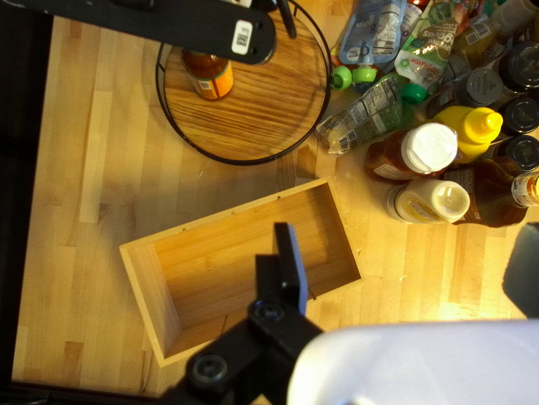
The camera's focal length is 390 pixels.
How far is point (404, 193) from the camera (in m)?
0.50
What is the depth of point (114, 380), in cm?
57.3
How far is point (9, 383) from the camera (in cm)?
57.0
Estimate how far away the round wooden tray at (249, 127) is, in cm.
54.8
